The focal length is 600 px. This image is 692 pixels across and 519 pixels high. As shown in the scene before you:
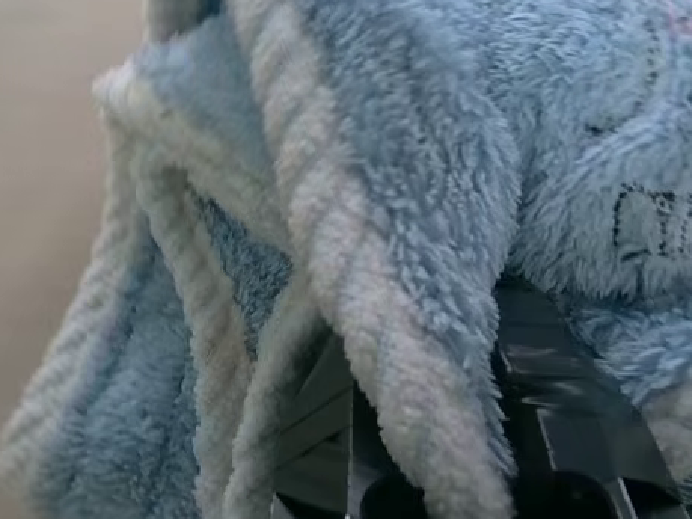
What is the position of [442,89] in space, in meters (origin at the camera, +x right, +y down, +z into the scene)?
(0.011, -0.020, 0.069)

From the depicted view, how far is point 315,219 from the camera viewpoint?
65 millimetres

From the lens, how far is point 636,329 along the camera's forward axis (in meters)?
0.08

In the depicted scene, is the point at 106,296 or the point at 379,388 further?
the point at 106,296

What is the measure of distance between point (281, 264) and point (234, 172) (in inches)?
0.62

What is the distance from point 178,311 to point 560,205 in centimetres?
6.4

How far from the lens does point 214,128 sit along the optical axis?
8.6 centimetres

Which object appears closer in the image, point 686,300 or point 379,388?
point 379,388

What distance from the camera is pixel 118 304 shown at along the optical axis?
105 millimetres

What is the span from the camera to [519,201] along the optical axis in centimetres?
8.0

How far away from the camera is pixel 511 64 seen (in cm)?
8.2

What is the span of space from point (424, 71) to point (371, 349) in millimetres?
33

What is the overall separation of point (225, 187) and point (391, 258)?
0.04 meters

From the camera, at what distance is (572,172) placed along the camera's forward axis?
8.2 cm

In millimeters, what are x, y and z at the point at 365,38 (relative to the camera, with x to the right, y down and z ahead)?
(2, -25, 67)

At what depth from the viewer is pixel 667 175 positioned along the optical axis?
0.267ft

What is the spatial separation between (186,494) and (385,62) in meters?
0.07

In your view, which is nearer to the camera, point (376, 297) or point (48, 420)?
point (376, 297)

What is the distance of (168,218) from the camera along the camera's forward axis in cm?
10.0

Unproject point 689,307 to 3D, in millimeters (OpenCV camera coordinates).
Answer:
(47, 7, 79)
